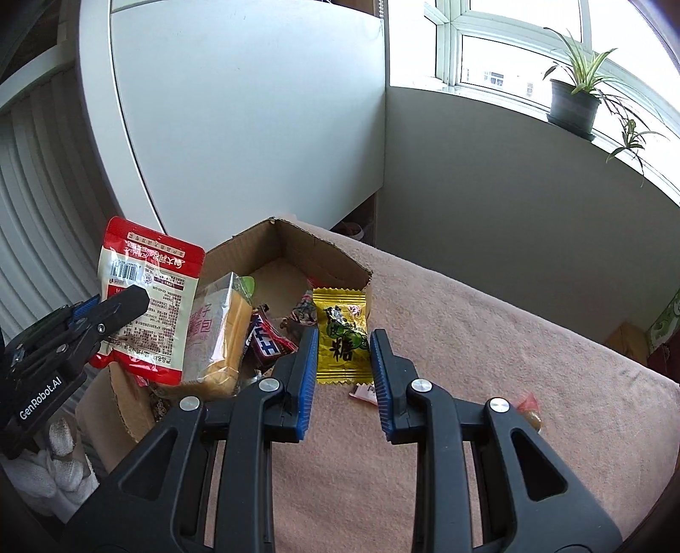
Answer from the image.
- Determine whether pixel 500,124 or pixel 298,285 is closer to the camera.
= pixel 298,285
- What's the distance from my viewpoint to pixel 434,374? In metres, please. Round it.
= 0.22
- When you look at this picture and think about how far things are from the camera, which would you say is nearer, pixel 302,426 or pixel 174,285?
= pixel 302,426
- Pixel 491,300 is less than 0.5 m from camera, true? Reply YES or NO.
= YES
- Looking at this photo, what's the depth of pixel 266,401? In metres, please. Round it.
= 0.07
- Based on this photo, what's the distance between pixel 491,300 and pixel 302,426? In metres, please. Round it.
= 0.29
